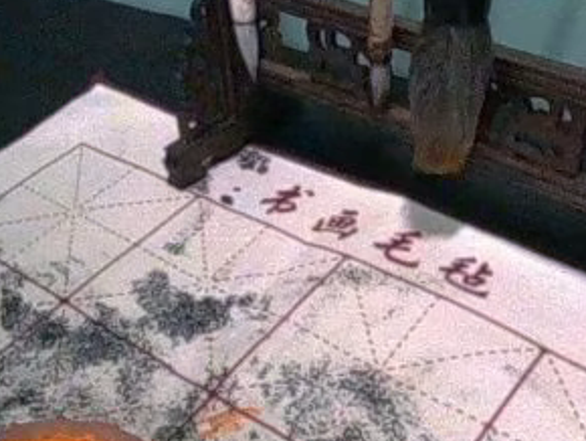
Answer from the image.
* **point-to-point distance point (146, 231)–point (69, 227) (cm):** 4.4
* **measured distance point (152, 357) to point (69, 61) (cm):** 30.1
* **point (65, 330) to point (182, 100) straight line (cm):** 13.8
* **camera depth of point (182, 100) (cm):** 42.6
* **depth of point (146, 231) (cm):** 41.8
